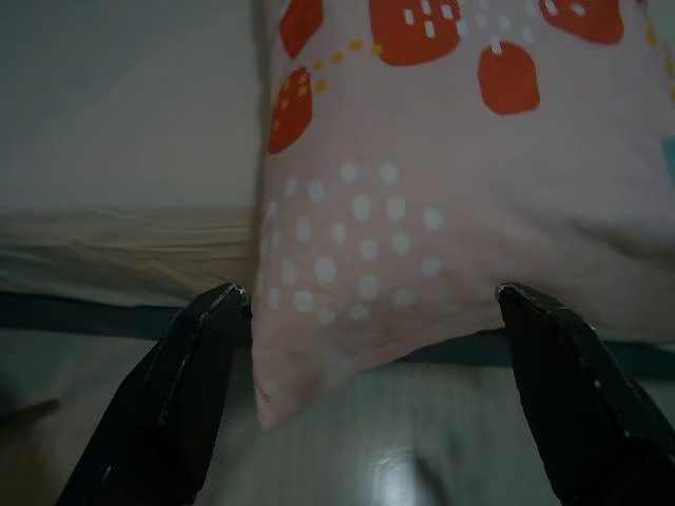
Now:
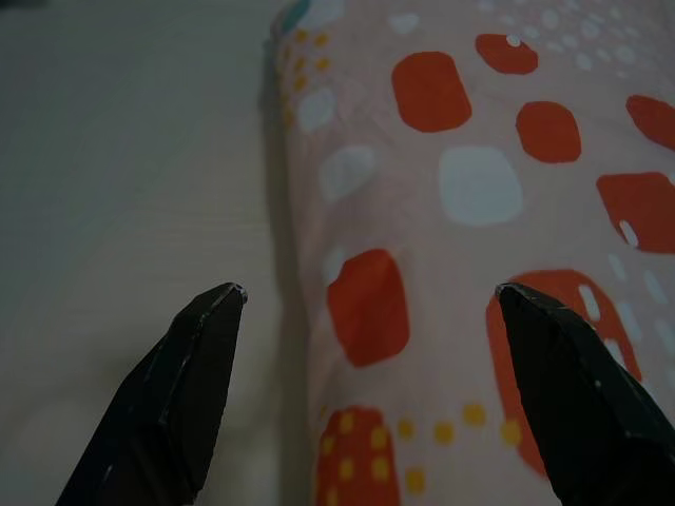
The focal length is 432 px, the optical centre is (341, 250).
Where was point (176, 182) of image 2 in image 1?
[193, 31]
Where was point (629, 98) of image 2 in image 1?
out of view
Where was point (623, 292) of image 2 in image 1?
out of view
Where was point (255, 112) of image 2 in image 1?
out of view
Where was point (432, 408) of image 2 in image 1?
[332, 51]
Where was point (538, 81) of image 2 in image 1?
out of view
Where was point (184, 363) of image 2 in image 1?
on the gripper
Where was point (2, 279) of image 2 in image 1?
[75, 90]
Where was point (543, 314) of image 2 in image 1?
on the gripper
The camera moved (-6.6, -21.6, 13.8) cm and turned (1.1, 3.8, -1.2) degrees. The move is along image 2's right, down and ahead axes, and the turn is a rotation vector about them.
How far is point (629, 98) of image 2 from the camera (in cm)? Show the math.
Same point in image 1: out of view, so can't triangulate
Depth by eye ≈ 29.0 cm
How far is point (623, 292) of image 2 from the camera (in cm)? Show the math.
Same point in image 1: out of view, so can't triangulate
Depth by eye ≈ 20.7 cm
